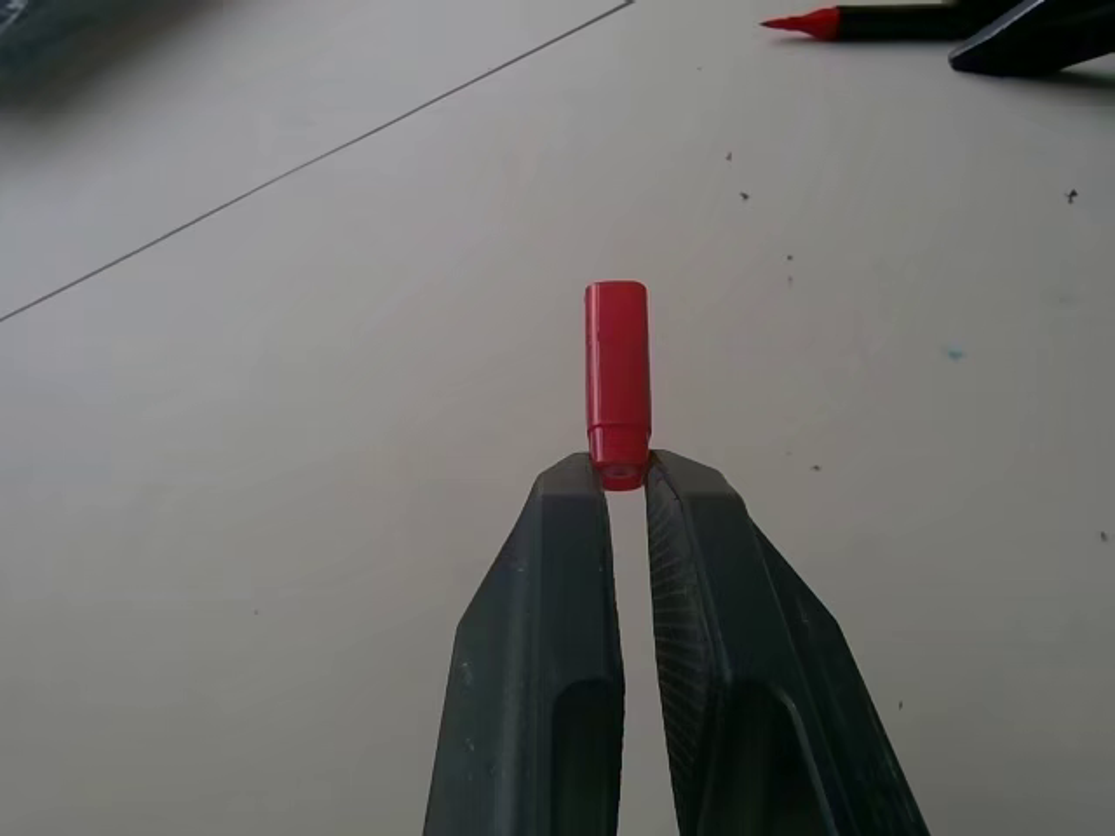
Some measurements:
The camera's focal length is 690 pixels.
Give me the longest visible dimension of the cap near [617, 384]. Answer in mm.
32
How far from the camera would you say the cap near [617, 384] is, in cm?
10.1
